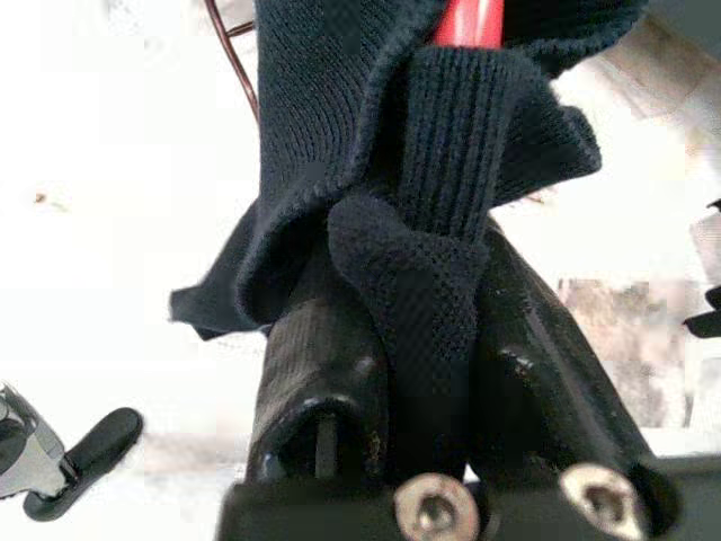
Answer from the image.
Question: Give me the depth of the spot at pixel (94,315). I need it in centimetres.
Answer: roughly 77.6 centimetres

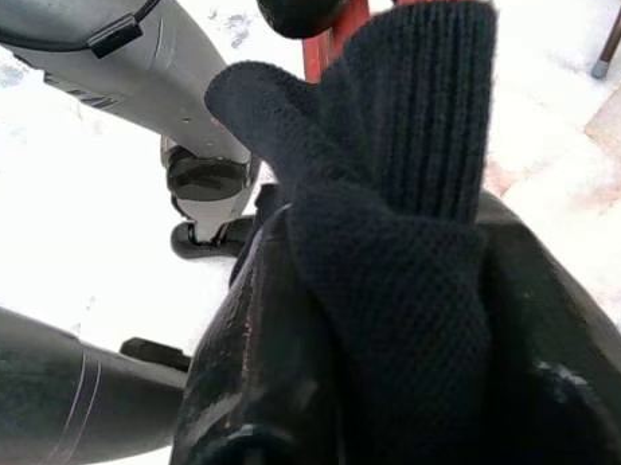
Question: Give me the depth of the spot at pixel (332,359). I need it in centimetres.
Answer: roughly 5.8 centimetres

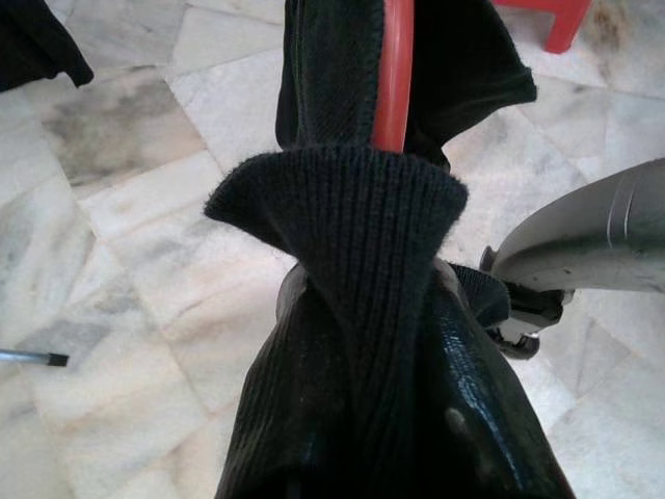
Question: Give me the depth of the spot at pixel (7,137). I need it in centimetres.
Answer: roughly 95.7 centimetres

